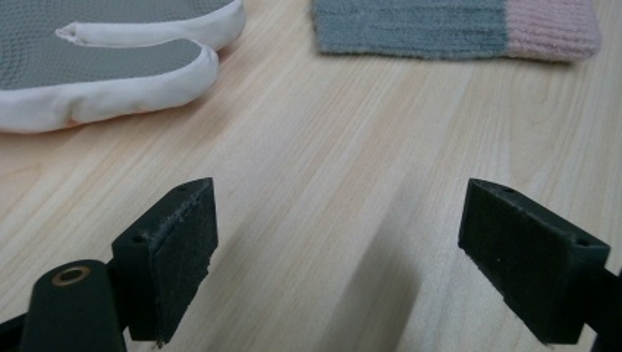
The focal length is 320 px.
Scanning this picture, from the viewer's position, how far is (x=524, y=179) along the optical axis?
0.462ft

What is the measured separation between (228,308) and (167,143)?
7.0 centimetres

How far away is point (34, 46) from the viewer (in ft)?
0.362

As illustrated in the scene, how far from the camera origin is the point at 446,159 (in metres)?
0.141

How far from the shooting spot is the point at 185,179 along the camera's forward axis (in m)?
0.124

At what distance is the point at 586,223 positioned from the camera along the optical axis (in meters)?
0.135

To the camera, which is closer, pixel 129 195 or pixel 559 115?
pixel 129 195

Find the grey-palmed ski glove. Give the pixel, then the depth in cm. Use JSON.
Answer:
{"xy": [110, 65], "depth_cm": 11.4}

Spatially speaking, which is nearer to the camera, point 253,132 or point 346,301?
point 346,301

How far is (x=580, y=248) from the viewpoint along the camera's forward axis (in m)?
0.060

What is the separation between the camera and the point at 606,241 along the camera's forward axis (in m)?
0.132

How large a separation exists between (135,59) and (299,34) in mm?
83

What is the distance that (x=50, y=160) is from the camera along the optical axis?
0.121m

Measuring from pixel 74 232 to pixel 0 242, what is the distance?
0.022 meters

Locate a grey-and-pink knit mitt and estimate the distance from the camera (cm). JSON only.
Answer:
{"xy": [455, 28], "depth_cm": 16.4}

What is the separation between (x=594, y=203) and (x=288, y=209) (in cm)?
13.5

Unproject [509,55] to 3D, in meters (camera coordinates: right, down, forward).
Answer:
(0.106, -0.065, 0.169)

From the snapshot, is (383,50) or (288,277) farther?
(383,50)

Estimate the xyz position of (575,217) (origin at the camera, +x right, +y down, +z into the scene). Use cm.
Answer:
(11.3, 1.8, 13.5)
